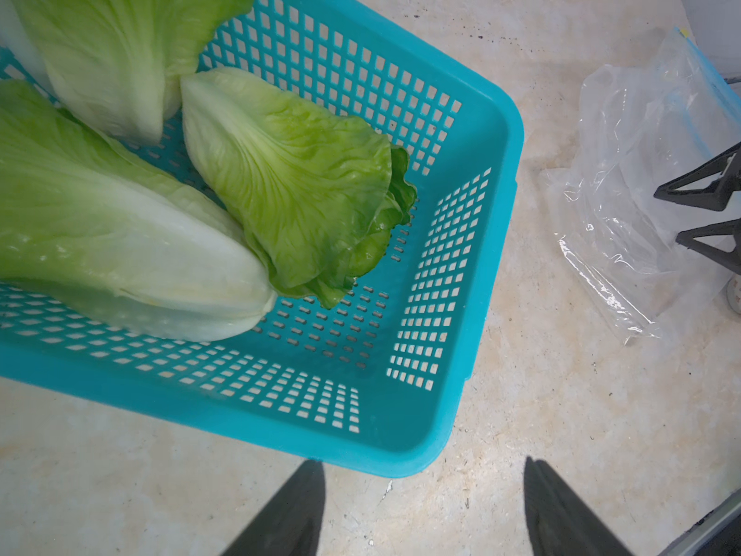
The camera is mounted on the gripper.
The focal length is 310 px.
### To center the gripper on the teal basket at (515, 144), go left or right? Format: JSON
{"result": "right"}

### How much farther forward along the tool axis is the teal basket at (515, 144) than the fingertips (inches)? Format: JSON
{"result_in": 7.5}

